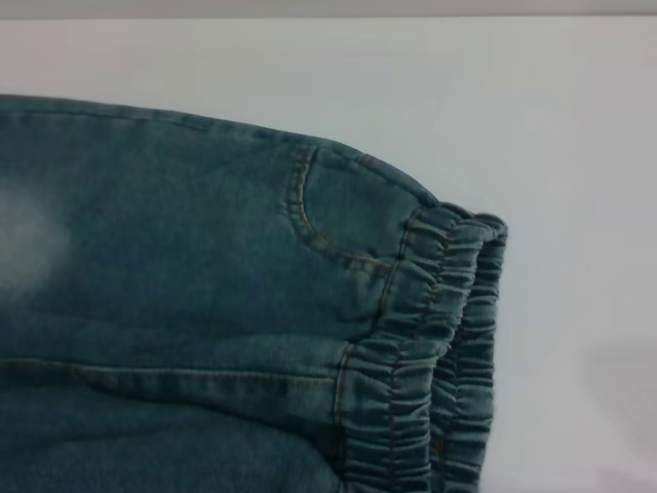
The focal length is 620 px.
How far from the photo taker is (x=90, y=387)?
1.035ft

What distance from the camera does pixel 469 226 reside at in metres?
0.323

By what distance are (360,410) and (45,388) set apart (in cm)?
16.3

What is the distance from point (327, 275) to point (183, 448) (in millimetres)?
115

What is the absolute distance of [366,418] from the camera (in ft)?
0.920

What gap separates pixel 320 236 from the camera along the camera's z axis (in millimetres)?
357

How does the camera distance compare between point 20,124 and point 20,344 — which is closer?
point 20,344

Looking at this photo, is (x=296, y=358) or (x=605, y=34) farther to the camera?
(x=605, y=34)

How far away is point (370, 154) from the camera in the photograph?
39.7cm

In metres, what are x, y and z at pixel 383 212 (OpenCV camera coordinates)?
(0.028, -0.020, 0.352)

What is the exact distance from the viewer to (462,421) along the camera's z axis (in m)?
0.292

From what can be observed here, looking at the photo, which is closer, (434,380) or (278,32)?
(434,380)

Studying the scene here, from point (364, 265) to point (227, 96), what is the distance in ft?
0.594

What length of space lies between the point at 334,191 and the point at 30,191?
20.3cm

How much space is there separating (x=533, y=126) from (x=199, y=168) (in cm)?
21.2

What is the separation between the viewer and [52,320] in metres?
0.326

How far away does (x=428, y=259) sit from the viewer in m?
0.325

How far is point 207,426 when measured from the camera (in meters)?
0.293

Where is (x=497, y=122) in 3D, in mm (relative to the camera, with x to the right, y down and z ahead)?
(103, -80, 396)

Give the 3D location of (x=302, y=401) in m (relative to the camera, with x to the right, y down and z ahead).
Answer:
(-0.015, 0.071, 0.288)

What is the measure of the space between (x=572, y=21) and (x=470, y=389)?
28.1 centimetres
